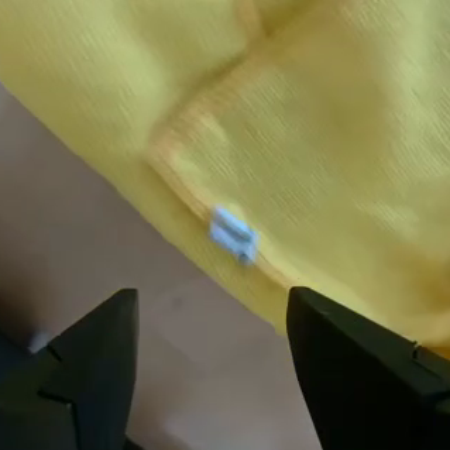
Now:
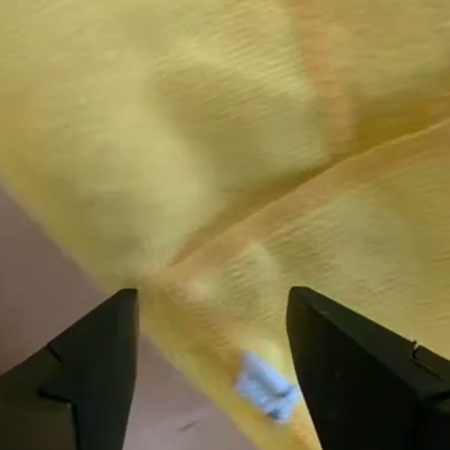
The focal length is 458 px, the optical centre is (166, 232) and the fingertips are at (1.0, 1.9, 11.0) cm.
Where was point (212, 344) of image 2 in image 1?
[188, 204]
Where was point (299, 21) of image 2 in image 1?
out of view
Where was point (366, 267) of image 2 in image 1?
[288, 126]
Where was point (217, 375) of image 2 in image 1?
[195, 232]
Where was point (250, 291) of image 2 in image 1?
[212, 156]
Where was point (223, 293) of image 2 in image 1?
[192, 159]
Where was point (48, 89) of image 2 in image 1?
[48, 13]
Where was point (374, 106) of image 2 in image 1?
[270, 2]
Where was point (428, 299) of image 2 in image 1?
[339, 147]
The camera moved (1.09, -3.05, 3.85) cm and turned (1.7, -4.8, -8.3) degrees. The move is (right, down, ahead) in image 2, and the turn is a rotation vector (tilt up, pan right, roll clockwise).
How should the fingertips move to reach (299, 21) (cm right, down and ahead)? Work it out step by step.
Match in image 1: out of view, so can't triangulate
Depth by eye ≈ 9.9 cm
Right of the camera = (x − centre x) × depth / focal length = (299 − 166) × 9.9 / 458 = 2.9 cm
Down from the camera = (y − centre y) × depth / focal length = (21 − 232) × 9.9 / 458 = -4.6 cm
Offset = (right, down, depth) − fingertips = (2.9, -4.6, 9.9) − (1.0, 1.9, 11.0) = (1.9, -6.5, -1.1) cm
Between the fingers? no
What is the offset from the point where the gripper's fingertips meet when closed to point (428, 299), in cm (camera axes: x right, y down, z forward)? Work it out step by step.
Match in image 1: (339, 147)
Lens distortion: small
Corrected for the turn = (339, 147) rotated by (-1.7, 4.8, 8.3) degrees = (393, 188)
Parallax in y = 188 − 299 = -111 px
Pixels from centre = 188 − 232 = -44 px
Depth = (focal length × move down − pixels from centre × move ahead) / parallax = (458 × (-3.05) − (-44) × 3.85) / (-111) = (-1396.9 − (-169.4)) / (-111) = -1227.5 / (-111) = 11.1 cm
Right of the camera = (x − centre x) × depth / focal length = (428 − 166) × 11.1 / 458 = 6.3 cm
Down from the camera = (y − centre y) × depth / focal length = (299 − 232) × 11.1 / 458 = 1.6 cm
Offset = (right, down, depth) − fingertips = (6.3, 1.6, 11.1) − (1.0, 1.9, 11.0) = (5.3, -0.3, 0.1) cm
Between the fingers? no
